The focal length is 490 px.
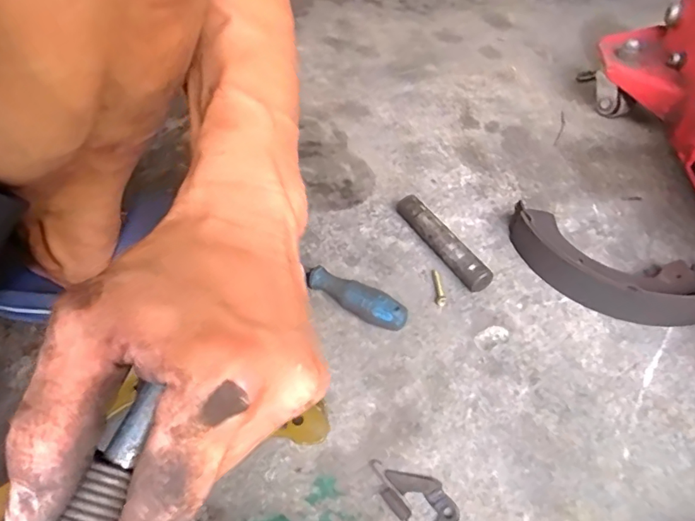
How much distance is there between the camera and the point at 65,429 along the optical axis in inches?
5.60

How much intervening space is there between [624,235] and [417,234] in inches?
8.62

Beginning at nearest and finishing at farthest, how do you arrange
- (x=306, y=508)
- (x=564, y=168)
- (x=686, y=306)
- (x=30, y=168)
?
(x=30, y=168), (x=306, y=508), (x=686, y=306), (x=564, y=168)

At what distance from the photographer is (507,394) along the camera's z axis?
390 mm

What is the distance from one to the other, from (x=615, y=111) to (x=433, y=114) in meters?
0.24

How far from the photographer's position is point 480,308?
0.45m

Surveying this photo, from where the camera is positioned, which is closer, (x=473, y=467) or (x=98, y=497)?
(x=98, y=497)

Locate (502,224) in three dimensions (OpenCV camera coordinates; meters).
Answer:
(0.165, -0.039, 0.514)

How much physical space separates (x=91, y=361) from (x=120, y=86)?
12.9 cm

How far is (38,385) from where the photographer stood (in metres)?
0.14

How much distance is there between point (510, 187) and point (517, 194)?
0.041ft

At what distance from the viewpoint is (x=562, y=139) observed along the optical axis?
0.62 m

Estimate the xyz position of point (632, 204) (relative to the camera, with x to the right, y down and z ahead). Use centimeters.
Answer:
(32.2, -6.3, 54.0)

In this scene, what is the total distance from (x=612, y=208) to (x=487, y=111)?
21.7 cm

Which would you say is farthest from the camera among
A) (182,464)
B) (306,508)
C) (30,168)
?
(306,508)

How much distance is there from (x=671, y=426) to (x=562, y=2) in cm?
87.2

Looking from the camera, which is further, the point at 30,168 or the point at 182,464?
the point at 30,168

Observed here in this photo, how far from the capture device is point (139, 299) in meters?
0.15

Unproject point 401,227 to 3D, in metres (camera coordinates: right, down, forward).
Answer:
(0.058, -0.036, 0.513)

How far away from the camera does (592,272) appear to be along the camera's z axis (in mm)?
419

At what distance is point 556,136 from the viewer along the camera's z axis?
62.1 cm

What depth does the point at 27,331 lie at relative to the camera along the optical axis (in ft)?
1.41
